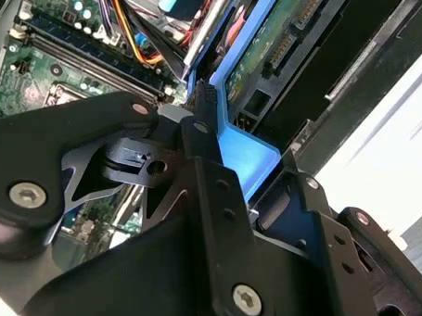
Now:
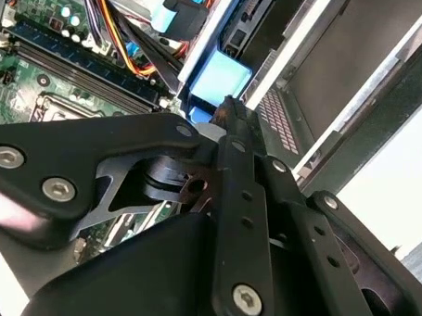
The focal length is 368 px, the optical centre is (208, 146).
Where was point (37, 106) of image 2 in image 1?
[50, 94]
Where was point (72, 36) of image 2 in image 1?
[84, 28]
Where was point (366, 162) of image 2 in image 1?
[350, 135]
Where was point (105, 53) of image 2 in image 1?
[114, 44]
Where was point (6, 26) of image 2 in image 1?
[23, 18]
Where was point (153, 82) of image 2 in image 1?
[159, 71]
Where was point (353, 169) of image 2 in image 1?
[339, 140]
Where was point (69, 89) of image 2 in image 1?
[80, 78]
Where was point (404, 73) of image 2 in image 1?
[381, 55]
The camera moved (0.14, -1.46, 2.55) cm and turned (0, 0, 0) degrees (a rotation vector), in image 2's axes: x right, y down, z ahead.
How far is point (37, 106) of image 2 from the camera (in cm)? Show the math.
Match in image 1: (50, 94)
Lens distortion: small
Without the rotation = (50, 94) rotated by (0, 0, 0) degrees = (50, 94)
Disparity in x = 50 − 37 = 13 px
Pixels from centre = 50 − 208 = -158 px
Depth = (focal length × move right − pixels from centre × move ahead) / disparity = (368 × 0.14 − (-158) × 2.55) / 13 = (51.52 − (-402.9)) / 13 = 454.42 / 13 = 35.0 cm
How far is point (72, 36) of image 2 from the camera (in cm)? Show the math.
Match in image 1: (84, 28)
Lens distortion: small
Without the rotation = (84, 28) rotated by (0, 0, 0) degrees = (84, 28)
Disparity in x = 84 − 72 = 12 px
Pixels from centre = 84 − 208 = -124 px
Depth = (focal length × move right − pixels from centre × move ahead) / disparity = (368 × 0.14 − (-124) × 2.55) / 12 = (51.52 − (-316.2)) / 12 = 367.72 / 12 = 30.6 cm
